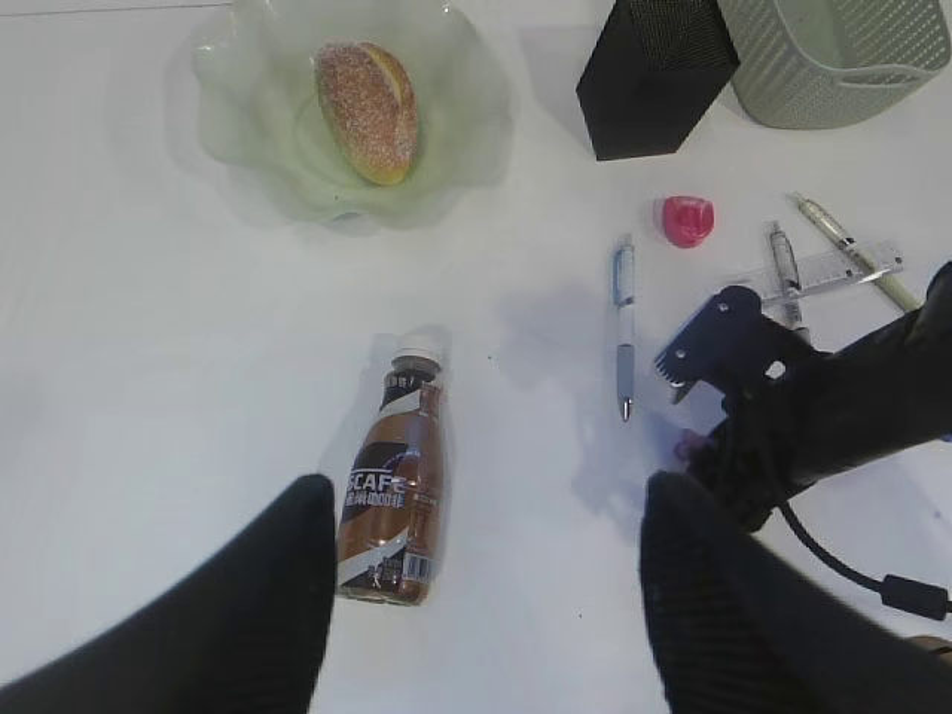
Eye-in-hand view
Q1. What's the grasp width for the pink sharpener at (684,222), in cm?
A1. 4

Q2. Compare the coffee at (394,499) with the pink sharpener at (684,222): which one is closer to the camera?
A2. coffee

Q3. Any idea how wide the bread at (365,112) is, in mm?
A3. 65

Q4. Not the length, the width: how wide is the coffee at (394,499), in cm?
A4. 6

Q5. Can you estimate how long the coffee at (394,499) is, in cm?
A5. 17

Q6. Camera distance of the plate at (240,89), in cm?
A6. 53

